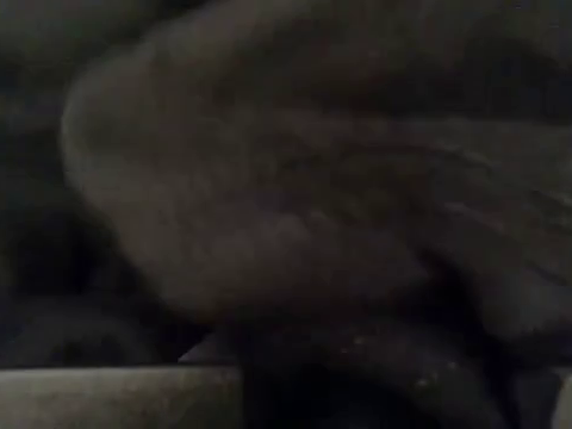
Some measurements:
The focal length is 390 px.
The spot at (187, 405) sits four centimetres from the camera.
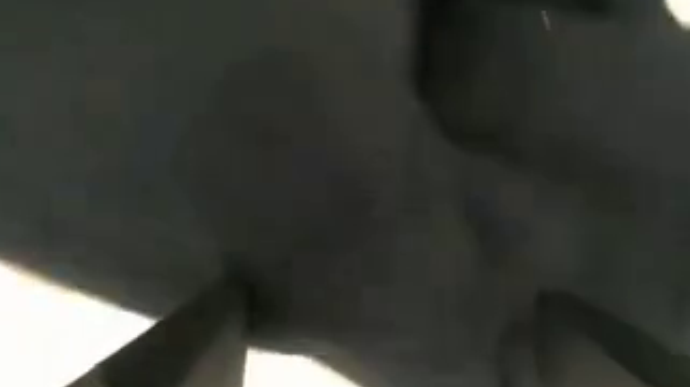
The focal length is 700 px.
The spot at (467, 115) sits thirteen centimetres from the camera.
